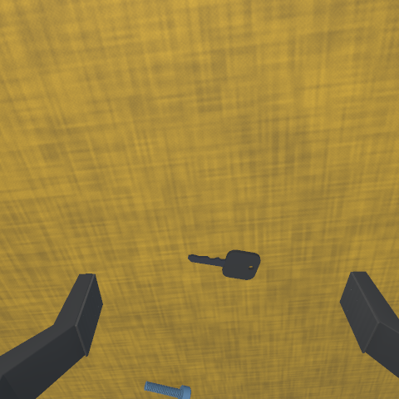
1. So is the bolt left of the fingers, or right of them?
left
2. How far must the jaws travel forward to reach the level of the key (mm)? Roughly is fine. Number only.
74
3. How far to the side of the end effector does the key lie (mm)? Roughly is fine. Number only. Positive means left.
-14
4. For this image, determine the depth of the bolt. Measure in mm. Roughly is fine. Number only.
308
